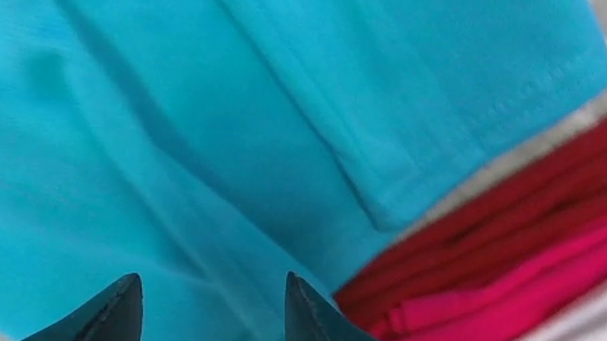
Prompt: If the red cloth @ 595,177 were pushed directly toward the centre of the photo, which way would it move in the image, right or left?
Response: left

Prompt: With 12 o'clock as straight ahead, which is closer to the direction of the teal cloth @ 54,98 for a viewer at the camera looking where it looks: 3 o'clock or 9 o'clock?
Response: 9 o'clock

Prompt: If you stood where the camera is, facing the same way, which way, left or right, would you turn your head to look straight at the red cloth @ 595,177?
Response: right

